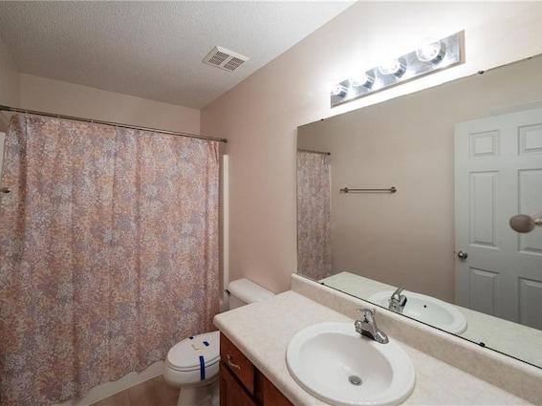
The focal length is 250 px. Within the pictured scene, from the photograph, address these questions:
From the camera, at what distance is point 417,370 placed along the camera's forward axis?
0.82 m

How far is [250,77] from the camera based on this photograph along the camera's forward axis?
6.49 ft

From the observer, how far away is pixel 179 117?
8.97 ft

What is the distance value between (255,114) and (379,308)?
1.56m

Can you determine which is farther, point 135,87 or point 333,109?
point 135,87

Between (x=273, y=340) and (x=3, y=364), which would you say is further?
(x=3, y=364)

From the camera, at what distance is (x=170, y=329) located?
82.2 inches

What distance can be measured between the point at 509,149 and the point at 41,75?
9.84ft

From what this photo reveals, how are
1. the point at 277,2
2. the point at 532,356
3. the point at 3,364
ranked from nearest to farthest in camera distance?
the point at 532,356 → the point at 277,2 → the point at 3,364

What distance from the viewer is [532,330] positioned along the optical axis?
0.74 m

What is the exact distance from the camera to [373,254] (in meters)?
1.19

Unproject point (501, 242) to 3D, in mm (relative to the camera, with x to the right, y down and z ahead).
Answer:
(787, 134, 805)

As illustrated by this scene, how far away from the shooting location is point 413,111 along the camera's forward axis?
1.02 meters

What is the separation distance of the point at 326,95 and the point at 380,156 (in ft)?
1.62

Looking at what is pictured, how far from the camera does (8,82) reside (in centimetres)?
169

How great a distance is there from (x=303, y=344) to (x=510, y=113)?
43.0 inches

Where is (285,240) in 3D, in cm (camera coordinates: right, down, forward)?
(10, 25, 168)

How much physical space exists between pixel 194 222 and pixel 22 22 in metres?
1.55

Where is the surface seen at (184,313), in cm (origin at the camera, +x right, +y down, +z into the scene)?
(-73, 94, 214)

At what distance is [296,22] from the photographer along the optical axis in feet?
4.53

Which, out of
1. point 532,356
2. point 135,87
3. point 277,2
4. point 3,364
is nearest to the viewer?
point 532,356

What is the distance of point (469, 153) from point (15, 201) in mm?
2357
